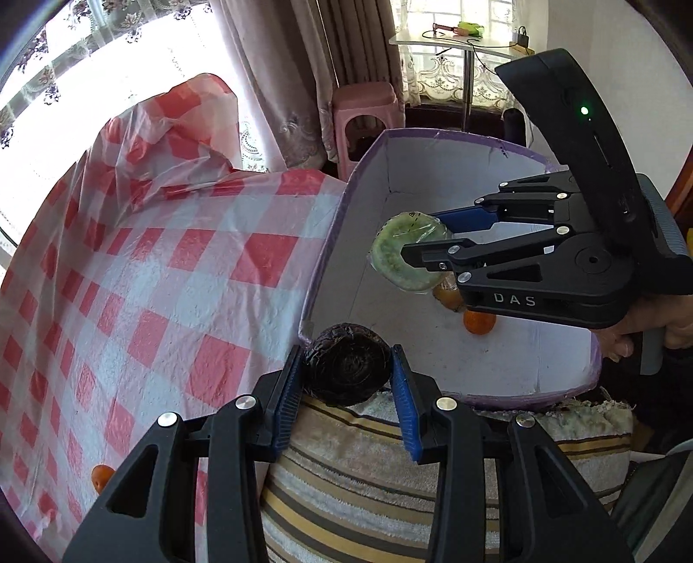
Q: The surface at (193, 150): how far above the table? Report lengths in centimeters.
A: 6.2 cm
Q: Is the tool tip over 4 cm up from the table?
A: yes
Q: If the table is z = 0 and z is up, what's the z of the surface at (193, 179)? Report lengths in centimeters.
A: 2.6 cm
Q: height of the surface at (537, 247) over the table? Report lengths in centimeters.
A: 8.9 cm
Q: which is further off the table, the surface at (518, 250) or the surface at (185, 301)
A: the surface at (518, 250)
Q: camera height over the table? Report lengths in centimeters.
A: 18.2 cm
